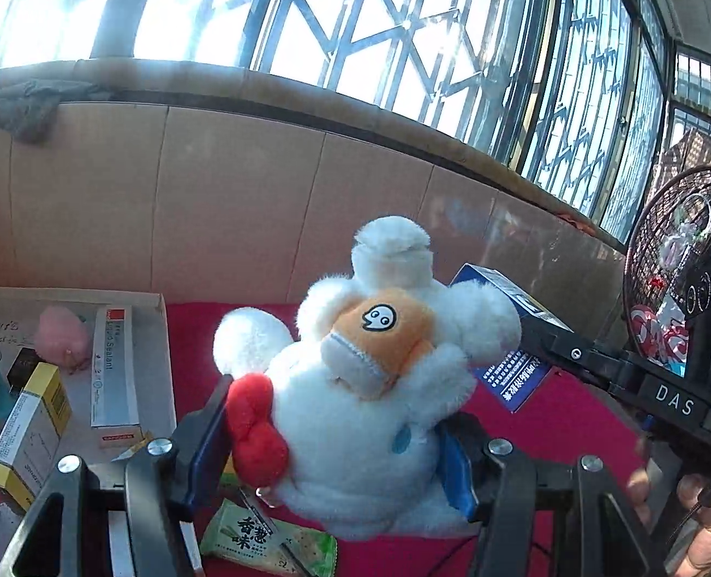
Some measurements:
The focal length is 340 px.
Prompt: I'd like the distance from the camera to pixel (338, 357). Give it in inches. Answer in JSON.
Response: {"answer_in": 3}

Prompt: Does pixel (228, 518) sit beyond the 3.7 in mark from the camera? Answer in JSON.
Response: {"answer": true}

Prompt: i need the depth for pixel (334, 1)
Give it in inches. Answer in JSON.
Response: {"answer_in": 19}

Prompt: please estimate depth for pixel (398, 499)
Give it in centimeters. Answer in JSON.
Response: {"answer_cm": 8}

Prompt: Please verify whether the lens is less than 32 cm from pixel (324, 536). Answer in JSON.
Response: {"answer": true}

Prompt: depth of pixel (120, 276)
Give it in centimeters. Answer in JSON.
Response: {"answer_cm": 35}

